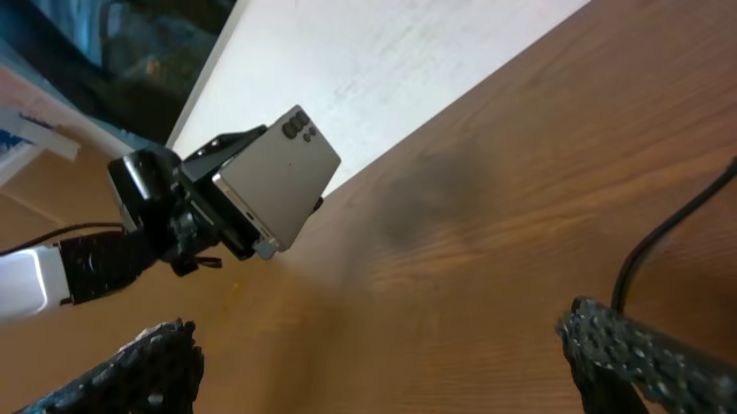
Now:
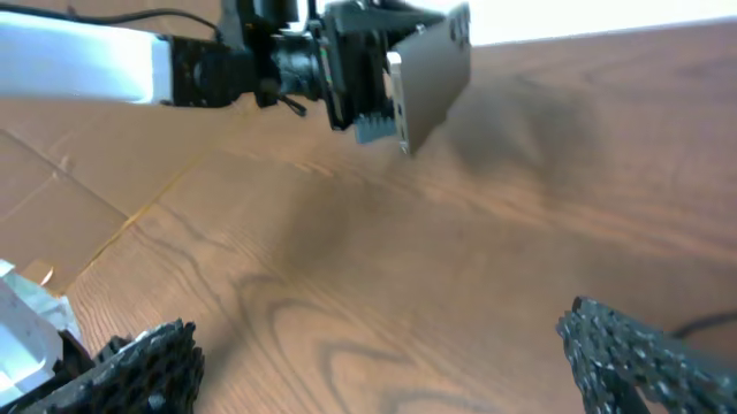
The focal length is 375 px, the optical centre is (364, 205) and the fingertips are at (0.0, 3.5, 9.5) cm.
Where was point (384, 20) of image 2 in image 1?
[223, 153]
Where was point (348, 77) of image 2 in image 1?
[224, 212]
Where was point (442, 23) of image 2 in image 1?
[269, 131]
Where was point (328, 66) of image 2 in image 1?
[203, 211]
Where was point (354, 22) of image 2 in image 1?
[200, 167]
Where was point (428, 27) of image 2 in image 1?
[257, 139]
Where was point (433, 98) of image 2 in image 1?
[291, 190]
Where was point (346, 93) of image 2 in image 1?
[229, 225]
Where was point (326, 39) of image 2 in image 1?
[188, 192]
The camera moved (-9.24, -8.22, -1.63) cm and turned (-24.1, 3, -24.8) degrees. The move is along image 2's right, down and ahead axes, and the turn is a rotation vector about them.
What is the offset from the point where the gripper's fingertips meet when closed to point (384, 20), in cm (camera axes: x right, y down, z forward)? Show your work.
Match in image 1: (223, 153)
Lens distortion: small
Corrected for the turn = (223, 153) rotated by (24.1, -3, 24.8) degrees = (251, -106)
Shift in x = 251 - 384 = -133 px
Pixels from centre = 251 - 364 = -113 px
Depth = (focal length * move right - pixels from centre * move ahead) / shift = (375 * (-9.24) - (-113) * (-1.63)) / (-133) = (-3465 - 184.19) / (-133) = -3649.19 / (-133) = 27.4 cm
Right of the camera ~ 1.4 cm
Down from the camera ~ -13.7 cm
From the fingertips = (right, down, depth) - fingertips = (1.4, -13.7, 27.4) - (0.0, 3.5, 9.5) = (1.4, -17.2, 17.9) cm
Would closing now pinch that exact spot? no
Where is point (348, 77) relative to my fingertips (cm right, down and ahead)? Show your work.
Match in image 1: (224, 212)
Lens distortion: small
Corrected for the turn = (224, 212) rotated by (24.1, -3, 24.8) degrees = (231, -28)
Shift in x = 231 - 348 = -117 px
Pixels from centre = 231 - 364 = -133 px
Depth = (focal length * move right - pixels from centre * move ahead) / shift = (375 * (-9.24) - (-133) * (-1.63)) / (-117) = (-3465 - 216.79) / (-117) = -3681.79 / (-117) = 31.5 cm
Right of the camera = (x - centre x) * depth / focal length = (348 - 364) * 31.5 / 375 = -1.3 cm
Down from the camera = (y - centre y) * depth / focal length = (77 - 205) * 31.5 / 375 = -10.8 cm
From the fingertips = (right, down, depth) - fingertips = (-1.3, -10.8, 31.5) - (0.0, 3.5, 9.5) = (-1.3, -14.3, 22.0) cm
Would closing now pinch that exact spot? no
